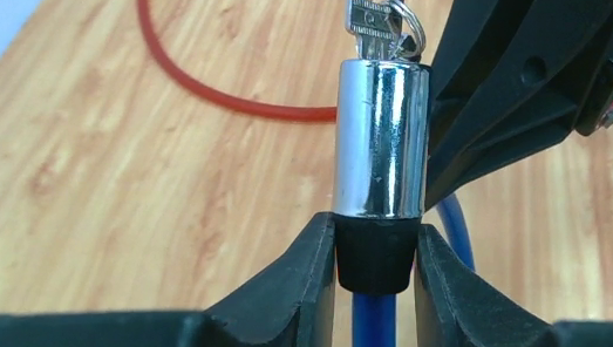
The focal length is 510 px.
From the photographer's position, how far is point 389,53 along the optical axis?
12.5 cm

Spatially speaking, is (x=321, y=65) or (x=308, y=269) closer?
(x=308, y=269)

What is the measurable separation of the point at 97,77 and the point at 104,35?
6.7cm

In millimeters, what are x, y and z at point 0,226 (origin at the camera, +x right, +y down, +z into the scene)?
(-267, 47, 493)

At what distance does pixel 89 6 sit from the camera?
64.7 cm

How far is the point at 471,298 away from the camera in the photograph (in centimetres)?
8.5

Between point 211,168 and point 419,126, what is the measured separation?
35.4cm

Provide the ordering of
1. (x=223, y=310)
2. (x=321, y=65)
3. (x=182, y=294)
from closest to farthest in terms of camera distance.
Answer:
1. (x=223, y=310)
2. (x=182, y=294)
3. (x=321, y=65)

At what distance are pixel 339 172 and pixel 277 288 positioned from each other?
0.042 m

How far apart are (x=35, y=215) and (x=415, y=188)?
451mm

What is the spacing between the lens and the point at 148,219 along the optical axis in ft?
1.476

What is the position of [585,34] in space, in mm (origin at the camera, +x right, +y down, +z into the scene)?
(76, -38, 127)

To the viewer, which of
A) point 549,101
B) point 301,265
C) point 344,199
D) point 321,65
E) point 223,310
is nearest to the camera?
point 223,310

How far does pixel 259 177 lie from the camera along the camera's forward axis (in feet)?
1.444

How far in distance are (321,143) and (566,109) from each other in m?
0.277

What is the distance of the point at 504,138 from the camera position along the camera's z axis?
0.641 ft

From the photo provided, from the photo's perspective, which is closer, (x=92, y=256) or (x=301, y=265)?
(x=301, y=265)

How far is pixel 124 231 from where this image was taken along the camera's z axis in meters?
0.451

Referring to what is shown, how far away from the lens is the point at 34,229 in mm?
480

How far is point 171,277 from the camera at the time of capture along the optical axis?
0.414 metres

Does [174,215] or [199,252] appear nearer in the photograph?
[199,252]

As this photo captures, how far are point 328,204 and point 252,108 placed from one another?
12.8 cm

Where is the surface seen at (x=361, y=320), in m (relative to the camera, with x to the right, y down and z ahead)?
(0.015, 0.039, 0.133)
